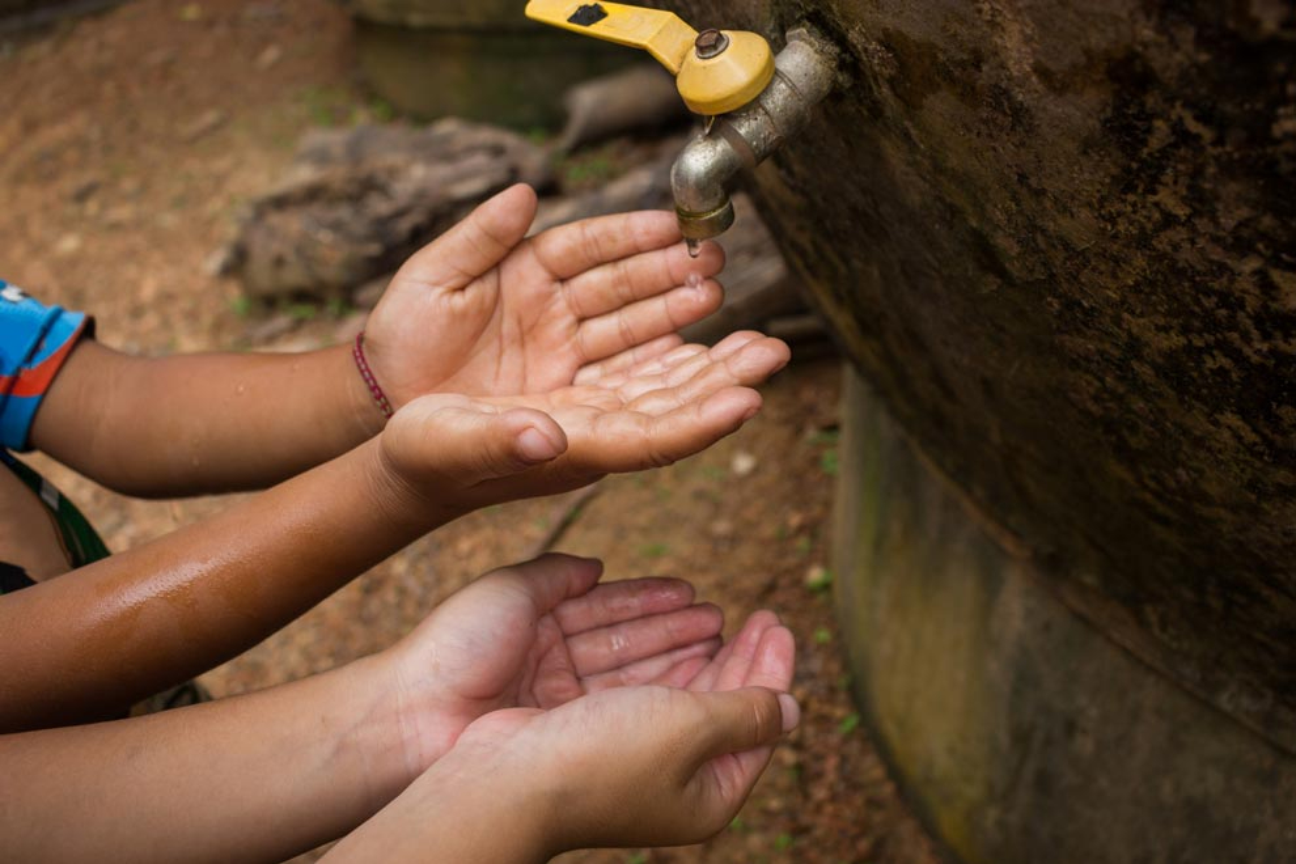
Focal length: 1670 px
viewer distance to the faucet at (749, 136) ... 0.529 meters.
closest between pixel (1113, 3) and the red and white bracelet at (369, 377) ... Pixel (1113, 3).
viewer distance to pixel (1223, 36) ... 0.421 meters.
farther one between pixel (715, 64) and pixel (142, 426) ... Pixel (142, 426).
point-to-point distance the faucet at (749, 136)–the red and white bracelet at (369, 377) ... 0.219 meters.
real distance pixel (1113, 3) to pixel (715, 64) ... 0.130 meters.
